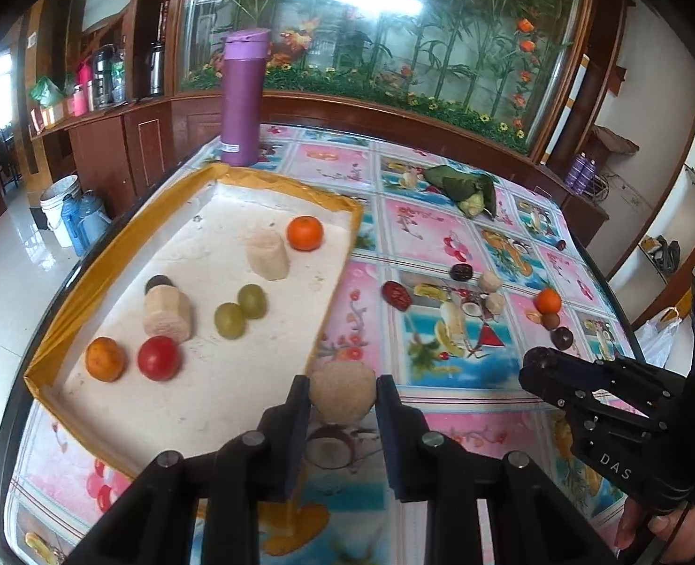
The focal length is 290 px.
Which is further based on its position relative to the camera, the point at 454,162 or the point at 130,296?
the point at 454,162

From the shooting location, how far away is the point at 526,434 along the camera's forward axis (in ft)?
0.612

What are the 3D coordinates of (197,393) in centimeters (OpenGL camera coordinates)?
(-10.1, -7.3, -16.4)

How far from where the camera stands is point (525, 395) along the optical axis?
21.5 centimetres

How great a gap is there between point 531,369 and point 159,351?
0.244 m

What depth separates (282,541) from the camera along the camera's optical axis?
4.37 inches

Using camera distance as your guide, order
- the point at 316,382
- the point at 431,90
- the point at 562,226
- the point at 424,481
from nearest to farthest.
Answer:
the point at 424,481 → the point at 316,382 → the point at 562,226 → the point at 431,90

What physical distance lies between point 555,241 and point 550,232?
0.030m

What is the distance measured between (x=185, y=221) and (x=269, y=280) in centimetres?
12.7

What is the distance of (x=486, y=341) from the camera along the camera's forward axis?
251 millimetres

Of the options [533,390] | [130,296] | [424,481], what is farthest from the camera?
[130,296]

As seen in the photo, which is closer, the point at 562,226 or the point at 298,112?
the point at 562,226

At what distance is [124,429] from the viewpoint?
13.0cm

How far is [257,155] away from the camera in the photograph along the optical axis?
1.350ft

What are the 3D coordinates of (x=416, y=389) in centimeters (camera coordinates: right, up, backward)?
(5.2, -8.0, -20.3)

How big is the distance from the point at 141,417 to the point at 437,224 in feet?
1.286

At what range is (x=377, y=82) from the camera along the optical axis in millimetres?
1046

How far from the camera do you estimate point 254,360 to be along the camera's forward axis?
0.630 ft

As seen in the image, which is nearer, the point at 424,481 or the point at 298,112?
the point at 424,481

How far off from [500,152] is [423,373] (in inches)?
53.46

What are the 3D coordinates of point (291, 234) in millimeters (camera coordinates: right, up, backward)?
(-52, 45, -265)

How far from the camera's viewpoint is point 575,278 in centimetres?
39.8

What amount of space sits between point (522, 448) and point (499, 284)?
0.575 ft
